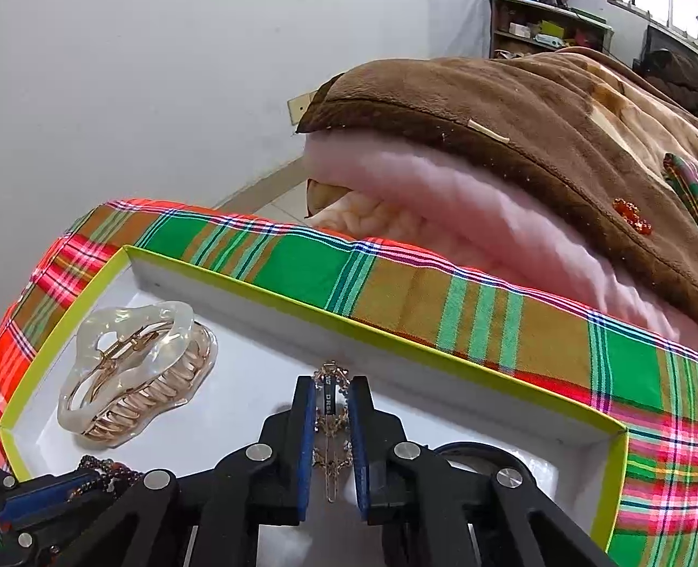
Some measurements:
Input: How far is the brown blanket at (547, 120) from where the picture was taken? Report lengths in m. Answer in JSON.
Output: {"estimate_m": 0.281}
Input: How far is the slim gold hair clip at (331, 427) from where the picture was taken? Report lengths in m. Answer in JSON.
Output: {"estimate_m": 0.120}
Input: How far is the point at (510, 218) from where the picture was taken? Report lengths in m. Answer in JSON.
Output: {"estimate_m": 0.245}
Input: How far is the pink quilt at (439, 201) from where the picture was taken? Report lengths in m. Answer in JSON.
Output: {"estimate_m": 0.272}
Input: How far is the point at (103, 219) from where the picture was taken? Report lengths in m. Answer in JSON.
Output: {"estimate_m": 0.255}
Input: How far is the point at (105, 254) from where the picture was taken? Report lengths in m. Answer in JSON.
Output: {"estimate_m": 0.219}
